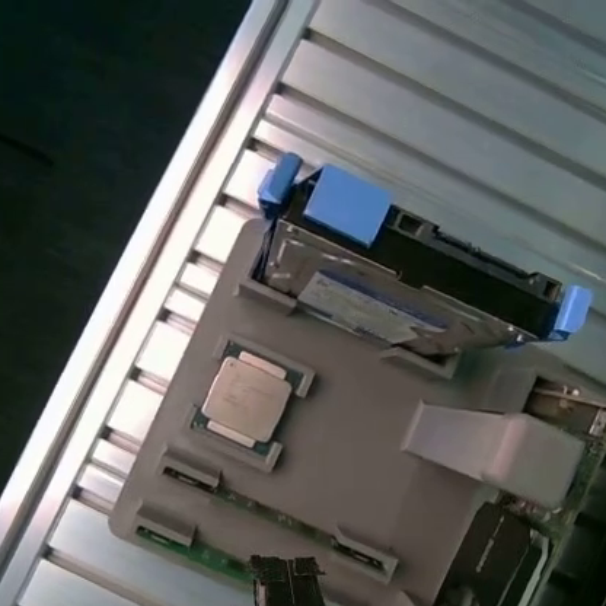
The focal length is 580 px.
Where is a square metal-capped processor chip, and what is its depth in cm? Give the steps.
Location: (248, 399)
Endpoints: (213, 384), (282, 415)
Apparent span = sqrt((282 - 213)^2 + (415 - 384)^2) = 76 px
Real span: about 4.3 cm
Depth = focal length * real span / apparent span = 580 * 4.3 / 76 = 32.8 cm
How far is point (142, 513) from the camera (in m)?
0.32
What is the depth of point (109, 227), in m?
1.21
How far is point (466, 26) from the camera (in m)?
0.37
